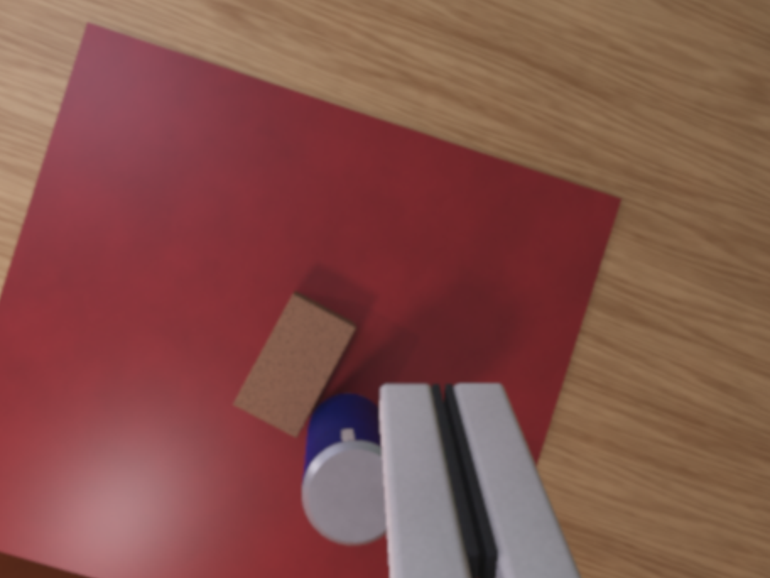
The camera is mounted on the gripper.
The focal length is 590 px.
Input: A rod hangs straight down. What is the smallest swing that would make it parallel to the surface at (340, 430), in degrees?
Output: 0 deg
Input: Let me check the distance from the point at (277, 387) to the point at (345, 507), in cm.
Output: 12 cm
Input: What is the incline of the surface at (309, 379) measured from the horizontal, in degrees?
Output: 0 deg
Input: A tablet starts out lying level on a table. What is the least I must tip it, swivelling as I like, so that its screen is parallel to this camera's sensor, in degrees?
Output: 8 deg
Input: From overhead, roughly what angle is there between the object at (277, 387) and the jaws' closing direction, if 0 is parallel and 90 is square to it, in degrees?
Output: 61 deg
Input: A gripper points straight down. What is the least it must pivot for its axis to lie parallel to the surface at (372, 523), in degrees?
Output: 90 deg
